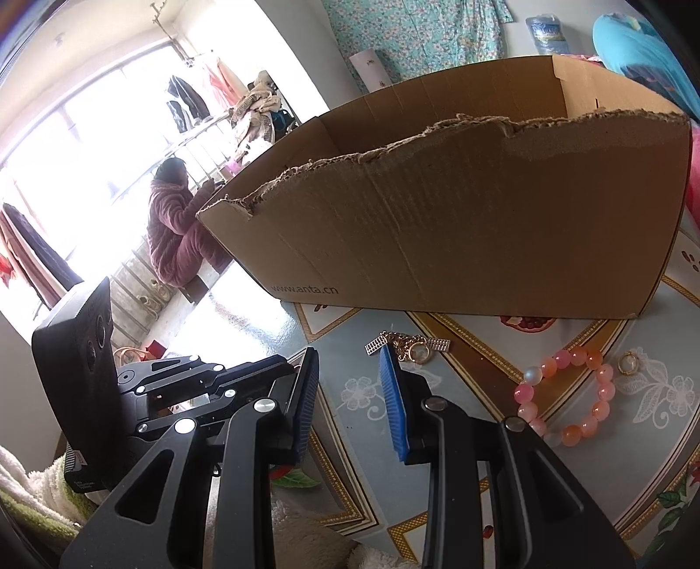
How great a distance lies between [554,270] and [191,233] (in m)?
1.483

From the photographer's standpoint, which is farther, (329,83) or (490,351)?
(329,83)

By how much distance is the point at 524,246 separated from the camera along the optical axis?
0.094 m

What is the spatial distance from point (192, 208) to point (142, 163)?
1.383m

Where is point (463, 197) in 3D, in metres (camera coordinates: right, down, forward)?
(0.044, -0.035, 0.091)

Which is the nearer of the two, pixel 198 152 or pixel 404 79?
pixel 404 79

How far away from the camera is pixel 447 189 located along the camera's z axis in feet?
0.299

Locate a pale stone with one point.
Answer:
(629, 363)

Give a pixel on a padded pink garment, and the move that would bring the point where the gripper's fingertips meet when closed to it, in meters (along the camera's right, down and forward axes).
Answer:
[175, 228], offset (-0.903, -0.357, 1.056)

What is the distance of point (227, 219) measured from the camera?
17.1cm

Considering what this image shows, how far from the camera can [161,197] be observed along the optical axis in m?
1.135

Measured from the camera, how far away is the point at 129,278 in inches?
72.28

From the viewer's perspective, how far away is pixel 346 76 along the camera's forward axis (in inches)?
63.89

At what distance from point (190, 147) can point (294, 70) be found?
4.417 ft

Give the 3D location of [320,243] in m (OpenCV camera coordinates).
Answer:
(-0.015, -0.026, 0.152)

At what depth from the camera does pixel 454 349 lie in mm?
142

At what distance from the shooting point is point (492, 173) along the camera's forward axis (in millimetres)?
77

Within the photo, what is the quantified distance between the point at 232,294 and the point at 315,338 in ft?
0.550

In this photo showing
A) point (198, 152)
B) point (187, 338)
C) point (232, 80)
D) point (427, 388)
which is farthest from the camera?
point (198, 152)
